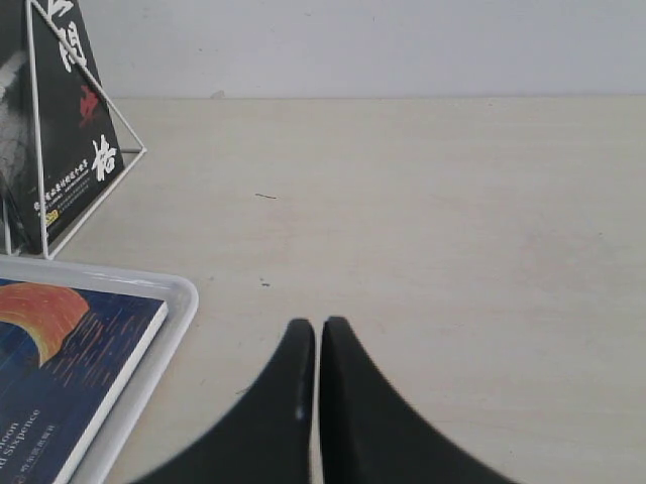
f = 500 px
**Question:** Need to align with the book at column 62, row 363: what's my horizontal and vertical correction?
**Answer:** Left 5.8 inches; down 4.2 inches.

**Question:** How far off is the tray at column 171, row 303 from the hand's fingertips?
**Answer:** 9.9 inches.

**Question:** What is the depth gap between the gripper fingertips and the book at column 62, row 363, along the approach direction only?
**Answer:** 5.7 inches.

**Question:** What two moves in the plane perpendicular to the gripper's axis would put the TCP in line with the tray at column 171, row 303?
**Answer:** Left 4.0 inches; down 4.0 inches.

